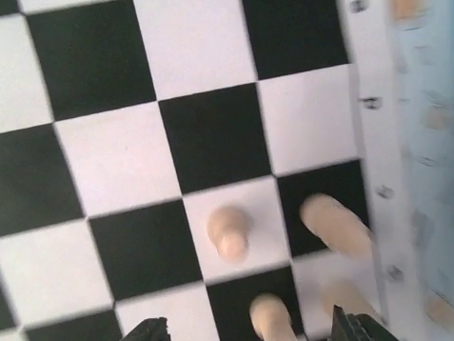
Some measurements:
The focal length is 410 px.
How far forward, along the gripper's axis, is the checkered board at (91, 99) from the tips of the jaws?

approximately 7.3 cm

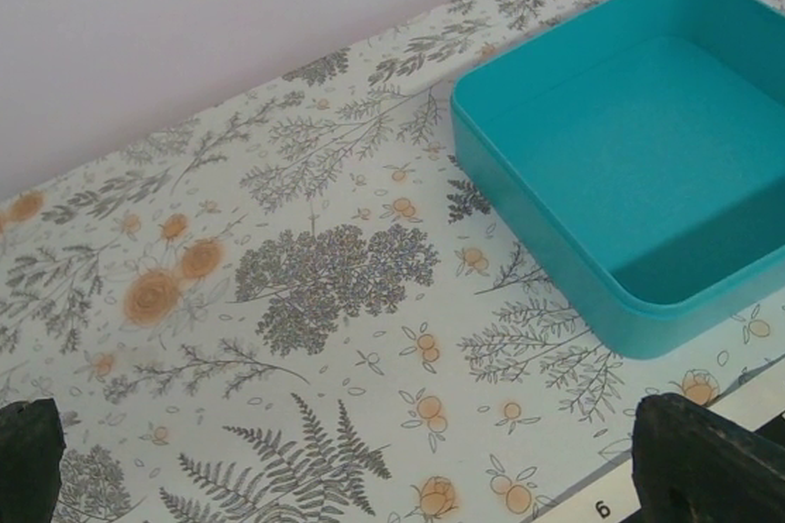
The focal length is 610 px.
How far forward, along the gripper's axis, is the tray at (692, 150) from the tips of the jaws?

approximately 28.2 cm

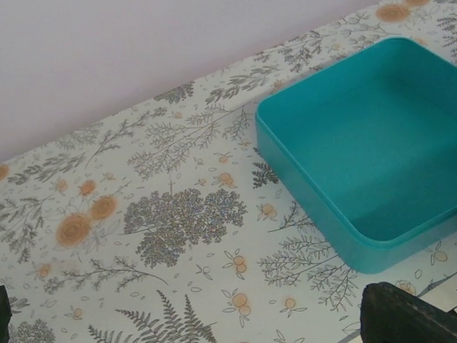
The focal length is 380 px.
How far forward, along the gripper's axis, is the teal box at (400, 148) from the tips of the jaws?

approximately 28.1 cm

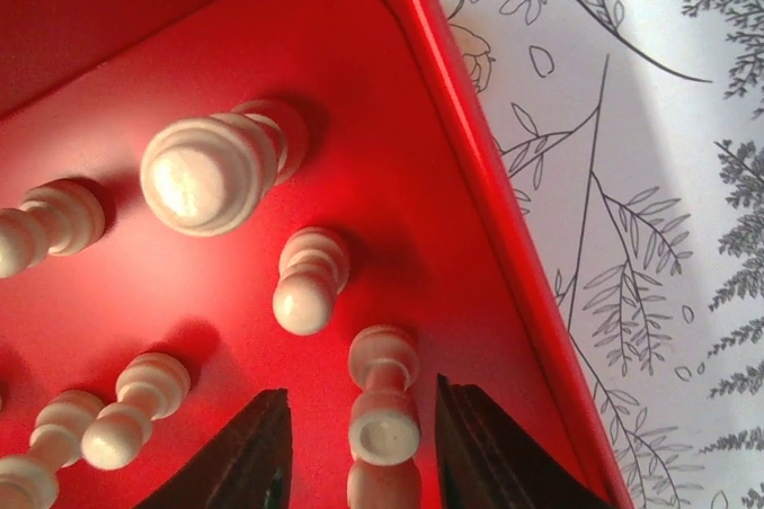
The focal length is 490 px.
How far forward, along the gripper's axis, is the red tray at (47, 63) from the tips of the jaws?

approximately 1.8 cm

